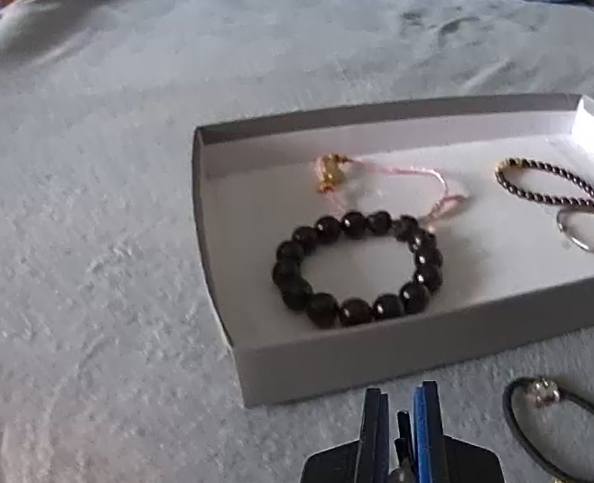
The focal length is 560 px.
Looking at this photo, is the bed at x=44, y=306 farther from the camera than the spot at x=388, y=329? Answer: yes
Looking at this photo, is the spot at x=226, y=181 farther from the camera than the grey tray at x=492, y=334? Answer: yes
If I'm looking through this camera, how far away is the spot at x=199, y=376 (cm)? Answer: about 22.9 centimetres
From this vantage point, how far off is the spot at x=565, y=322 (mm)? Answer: about 227 millimetres
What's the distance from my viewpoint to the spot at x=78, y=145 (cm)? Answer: about 40.6 centimetres
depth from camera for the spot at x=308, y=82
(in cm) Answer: about 49.1 centimetres
